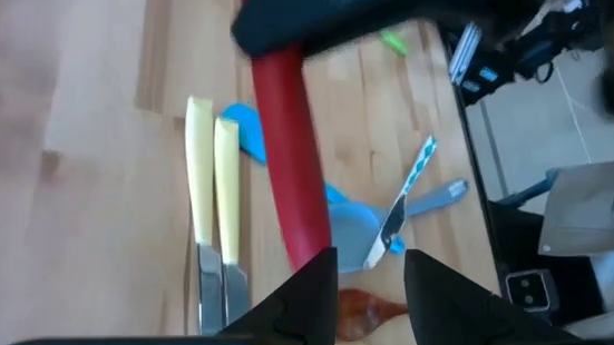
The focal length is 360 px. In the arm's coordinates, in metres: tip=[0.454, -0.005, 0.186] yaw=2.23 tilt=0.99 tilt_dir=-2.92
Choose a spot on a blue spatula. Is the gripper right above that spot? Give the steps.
Blue spatula: at (353, 224)
Spot straight below the gripper: (215, 336)
Error right in the image ≈ 0.097 m
Error up in the image ≈ 0.097 m
Image right, in the arm's axes = (cos(yaw), sin(yaw)) = (cos(2.23), sin(2.23)) = (-0.612, 0.790)
Image up, in the arm's axes = (-sin(yaw), cos(yaw)) = (-0.790, -0.612)
Move = error right * image right + error up * image up = 0.097 * (-0.612, 0.790) + 0.097 * (-0.790, -0.612) = (-0.136, 0.017) m
Goal = tip + move = (0.454, -0.005) + (-0.136, 0.017) = (0.318, 0.012) m
Length of the move = sqrt((-0.136)^2 + 0.017^2) = 0.137 m
Lined up (within 0.02 m)? 0.137 >= 0.02, so no
